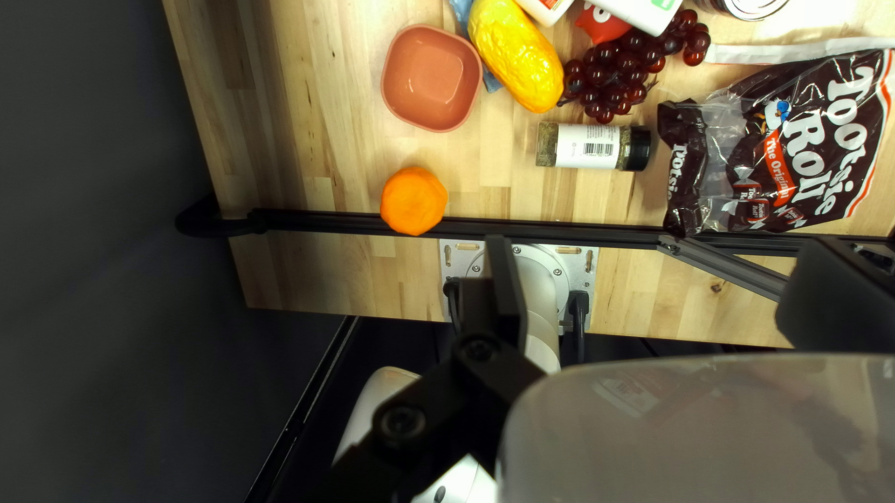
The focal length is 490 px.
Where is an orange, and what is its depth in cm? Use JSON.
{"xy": [415, 193], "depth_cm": 51.7}
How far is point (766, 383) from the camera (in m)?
0.074
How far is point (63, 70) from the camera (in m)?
0.449
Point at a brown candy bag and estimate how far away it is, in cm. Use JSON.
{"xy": [775, 144], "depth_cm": 44.6}
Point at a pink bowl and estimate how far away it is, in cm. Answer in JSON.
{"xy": [433, 63], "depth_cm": 48.9}
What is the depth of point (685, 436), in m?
0.066
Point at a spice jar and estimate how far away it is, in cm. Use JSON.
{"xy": [576, 146], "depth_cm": 47.3}
